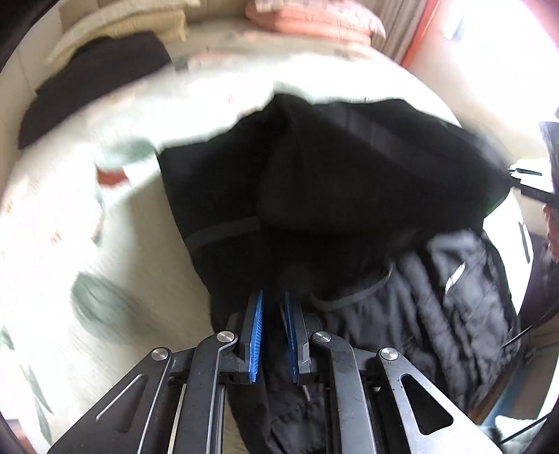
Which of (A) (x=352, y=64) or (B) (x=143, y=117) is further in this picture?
(A) (x=352, y=64)

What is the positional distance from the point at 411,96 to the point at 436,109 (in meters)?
0.179

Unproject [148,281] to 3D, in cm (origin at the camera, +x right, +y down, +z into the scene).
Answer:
(-14.4, 5.0, 20.9)

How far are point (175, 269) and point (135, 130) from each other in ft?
0.943

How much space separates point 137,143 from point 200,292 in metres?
0.279

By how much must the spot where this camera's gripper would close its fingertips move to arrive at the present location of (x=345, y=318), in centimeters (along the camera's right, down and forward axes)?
(6.3, 4.1, 5.2)

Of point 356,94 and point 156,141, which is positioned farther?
point 356,94

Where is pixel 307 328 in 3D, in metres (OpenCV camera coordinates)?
(0.013, 0.038, 0.083)

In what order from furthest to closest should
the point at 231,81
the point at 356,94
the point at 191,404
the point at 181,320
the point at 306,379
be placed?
the point at 356,94
the point at 231,81
the point at 181,320
the point at 306,379
the point at 191,404

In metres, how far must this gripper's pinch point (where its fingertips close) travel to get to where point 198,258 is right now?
0.092

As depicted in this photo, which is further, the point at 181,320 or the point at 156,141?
the point at 156,141

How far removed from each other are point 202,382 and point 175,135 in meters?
0.360

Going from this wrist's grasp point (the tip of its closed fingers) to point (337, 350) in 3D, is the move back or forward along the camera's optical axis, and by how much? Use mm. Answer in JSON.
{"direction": "back", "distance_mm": 66}

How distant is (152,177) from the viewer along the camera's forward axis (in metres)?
0.264

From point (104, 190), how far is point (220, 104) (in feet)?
0.851

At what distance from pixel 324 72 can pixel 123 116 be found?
0.565m

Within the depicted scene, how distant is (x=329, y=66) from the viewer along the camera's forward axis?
0.538m

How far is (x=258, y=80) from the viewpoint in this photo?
1.315 ft

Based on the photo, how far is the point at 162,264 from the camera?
21.9cm

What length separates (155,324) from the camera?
7.56 inches

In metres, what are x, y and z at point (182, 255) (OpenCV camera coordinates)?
(-0.107, 0.020, 0.228)

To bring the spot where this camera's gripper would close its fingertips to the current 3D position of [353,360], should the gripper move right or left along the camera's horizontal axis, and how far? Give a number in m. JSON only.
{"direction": "right", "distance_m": 0.025}

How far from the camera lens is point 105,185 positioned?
24.6 centimetres

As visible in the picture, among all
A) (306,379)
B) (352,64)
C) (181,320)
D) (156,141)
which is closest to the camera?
(306,379)

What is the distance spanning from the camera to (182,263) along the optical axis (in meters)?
0.224

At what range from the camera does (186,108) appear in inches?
13.12

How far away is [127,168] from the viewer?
264mm
